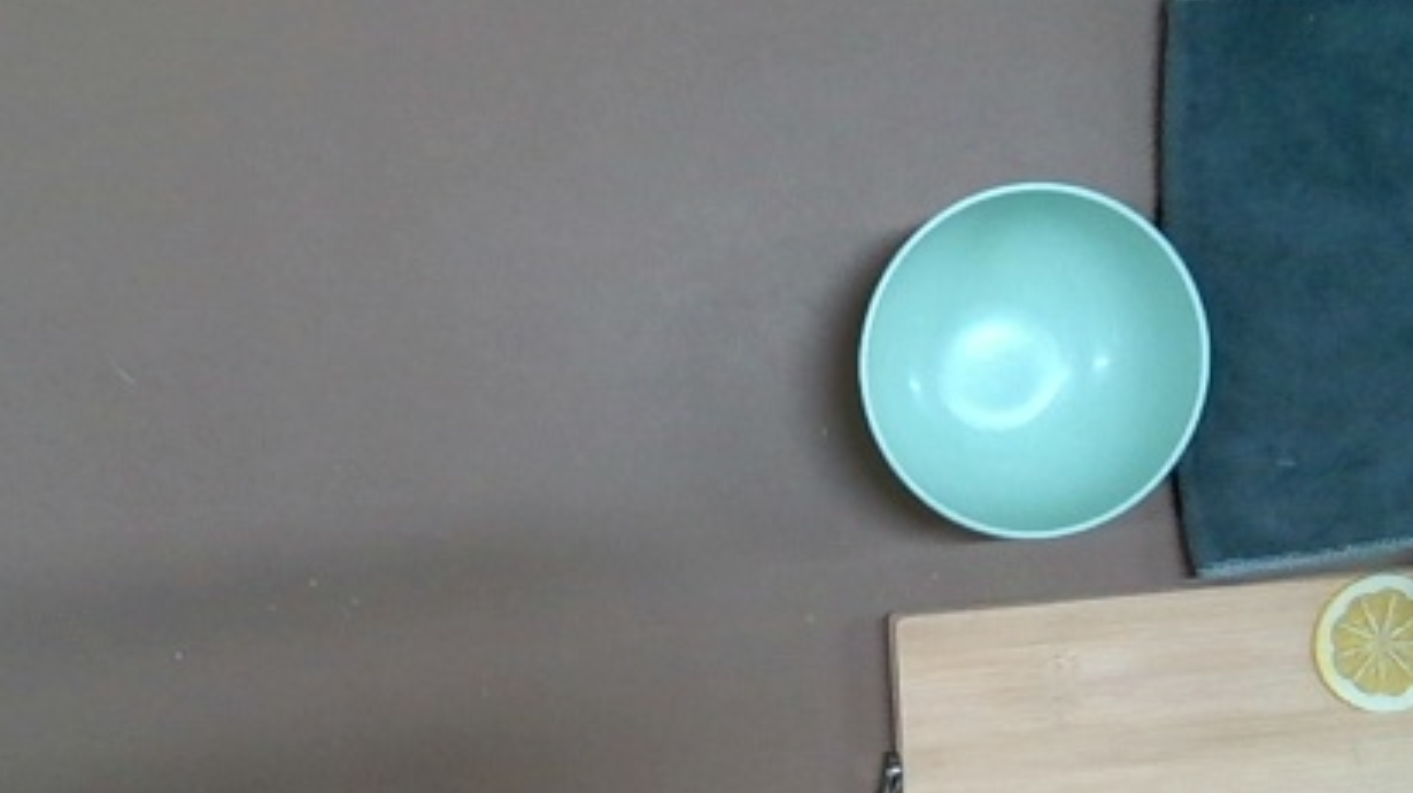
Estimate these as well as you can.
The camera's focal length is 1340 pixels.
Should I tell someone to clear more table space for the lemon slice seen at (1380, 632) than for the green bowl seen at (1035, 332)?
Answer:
no
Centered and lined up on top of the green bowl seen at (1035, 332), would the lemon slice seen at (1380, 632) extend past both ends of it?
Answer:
no
